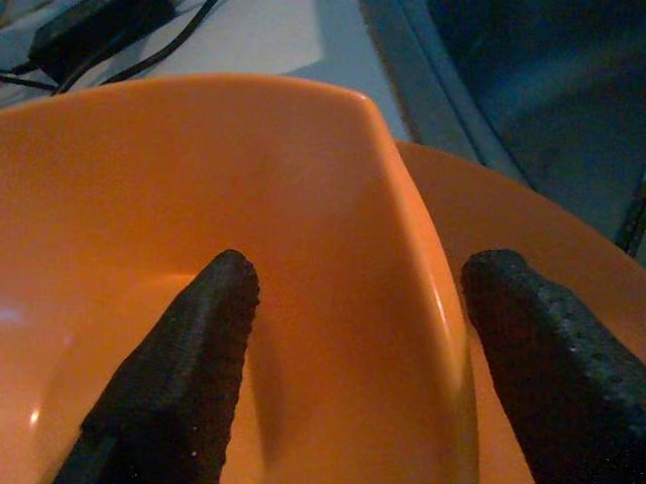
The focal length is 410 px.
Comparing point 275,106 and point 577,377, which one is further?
point 275,106

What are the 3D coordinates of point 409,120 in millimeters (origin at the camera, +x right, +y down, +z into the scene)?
(42, -62, 207)

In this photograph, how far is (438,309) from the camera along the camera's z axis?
8.1cm

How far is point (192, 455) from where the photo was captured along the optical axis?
0.06m

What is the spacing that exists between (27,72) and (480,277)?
46.6 cm

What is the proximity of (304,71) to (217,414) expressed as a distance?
234 mm

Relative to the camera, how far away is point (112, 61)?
0.36m

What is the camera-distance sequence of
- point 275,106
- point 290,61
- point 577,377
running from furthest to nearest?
point 290,61, point 275,106, point 577,377

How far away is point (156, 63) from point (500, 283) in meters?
0.34

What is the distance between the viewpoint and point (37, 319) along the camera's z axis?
15.9 centimetres

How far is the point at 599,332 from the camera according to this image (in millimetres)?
66

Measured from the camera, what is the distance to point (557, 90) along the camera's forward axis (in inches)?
14.95

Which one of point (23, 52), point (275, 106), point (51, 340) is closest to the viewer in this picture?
point (275, 106)

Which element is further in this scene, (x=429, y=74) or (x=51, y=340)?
(x=429, y=74)

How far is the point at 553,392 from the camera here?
6.8 centimetres

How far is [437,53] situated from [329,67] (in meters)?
0.07

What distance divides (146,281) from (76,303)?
0.093 feet

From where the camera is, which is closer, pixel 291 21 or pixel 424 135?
pixel 424 135

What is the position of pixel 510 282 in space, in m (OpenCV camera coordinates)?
(0.037, 0.008, 0.082)

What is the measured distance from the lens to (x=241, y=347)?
0.09 metres

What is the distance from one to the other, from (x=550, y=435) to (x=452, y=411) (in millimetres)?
16

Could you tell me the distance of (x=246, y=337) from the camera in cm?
9.3

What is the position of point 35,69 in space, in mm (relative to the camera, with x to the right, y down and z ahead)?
(-272, -163, 384)
